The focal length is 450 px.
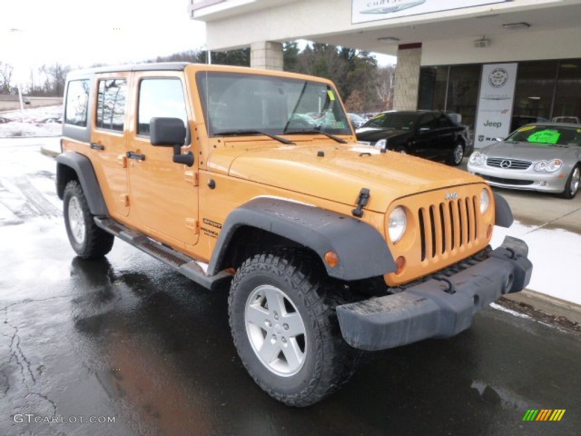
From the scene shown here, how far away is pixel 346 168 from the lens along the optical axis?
2.75 m

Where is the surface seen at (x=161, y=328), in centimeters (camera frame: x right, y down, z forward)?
(-105, 90, 366)

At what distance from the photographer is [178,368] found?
10.2ft

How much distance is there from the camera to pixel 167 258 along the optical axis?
354cm

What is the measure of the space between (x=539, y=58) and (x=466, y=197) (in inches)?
520

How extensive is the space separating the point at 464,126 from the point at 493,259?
11099mm

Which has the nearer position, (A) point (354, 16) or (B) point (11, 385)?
(B) point (11, 385)

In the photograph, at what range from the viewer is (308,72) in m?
44.2

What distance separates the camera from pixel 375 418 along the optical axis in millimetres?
2660

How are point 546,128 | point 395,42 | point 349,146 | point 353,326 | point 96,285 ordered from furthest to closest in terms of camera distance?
1. point 395,42
2. point 546,128
3. point 96,285
4. point 349,146
5. point 353,326

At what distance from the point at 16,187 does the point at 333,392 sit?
936 cm

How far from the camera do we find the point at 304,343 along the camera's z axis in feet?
8.60

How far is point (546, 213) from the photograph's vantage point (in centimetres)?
733

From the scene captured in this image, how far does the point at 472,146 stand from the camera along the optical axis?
50.9 ft

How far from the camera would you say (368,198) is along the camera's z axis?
2377 mm

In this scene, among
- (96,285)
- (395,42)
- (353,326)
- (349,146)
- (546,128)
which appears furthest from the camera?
(395,42)

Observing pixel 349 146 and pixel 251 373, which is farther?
pixel 349 146

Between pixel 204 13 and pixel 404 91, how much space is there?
759 cm

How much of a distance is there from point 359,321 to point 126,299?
278cm

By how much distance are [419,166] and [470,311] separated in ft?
3.74

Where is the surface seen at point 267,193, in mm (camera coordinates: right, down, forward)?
(-142, -149, 2789)

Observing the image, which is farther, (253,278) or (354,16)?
(354,16)

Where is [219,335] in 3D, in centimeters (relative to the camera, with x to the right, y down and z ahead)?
(-56, 93, 356)
